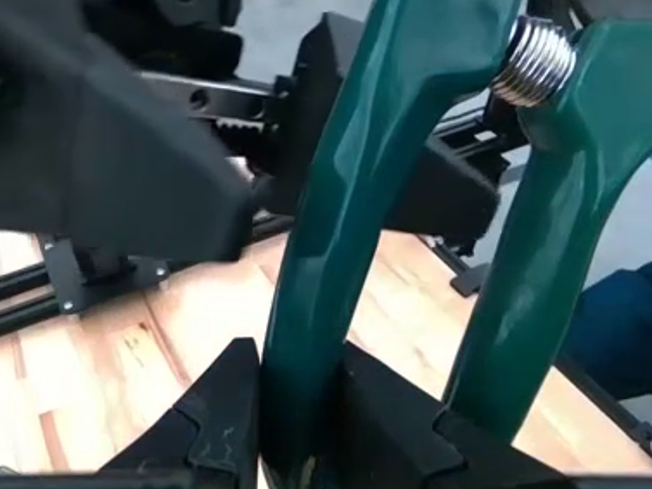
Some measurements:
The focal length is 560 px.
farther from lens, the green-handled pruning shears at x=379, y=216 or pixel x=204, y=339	pixel x=204, y=339
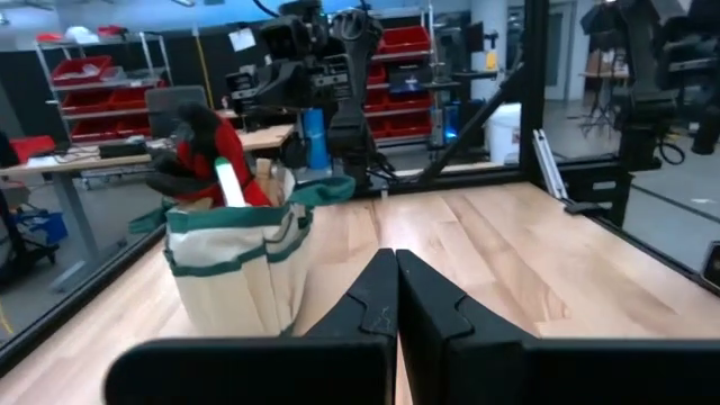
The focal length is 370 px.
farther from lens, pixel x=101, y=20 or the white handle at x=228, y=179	pixel x=101, y=20
